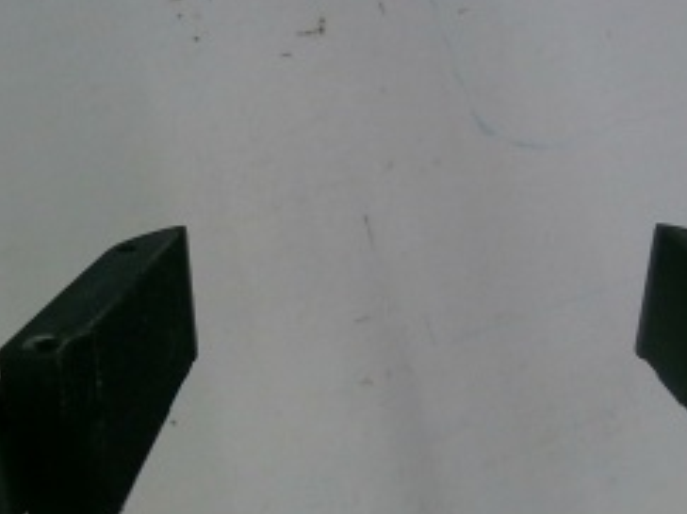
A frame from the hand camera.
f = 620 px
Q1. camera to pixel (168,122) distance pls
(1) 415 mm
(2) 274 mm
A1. 2

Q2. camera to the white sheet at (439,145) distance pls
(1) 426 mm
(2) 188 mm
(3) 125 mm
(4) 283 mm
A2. 4

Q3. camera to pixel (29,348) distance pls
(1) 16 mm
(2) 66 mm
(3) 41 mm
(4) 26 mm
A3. 2

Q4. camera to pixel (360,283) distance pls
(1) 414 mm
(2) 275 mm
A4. 2

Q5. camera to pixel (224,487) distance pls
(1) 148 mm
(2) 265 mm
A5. 2

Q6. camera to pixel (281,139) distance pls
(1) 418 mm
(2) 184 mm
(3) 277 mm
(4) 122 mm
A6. 3

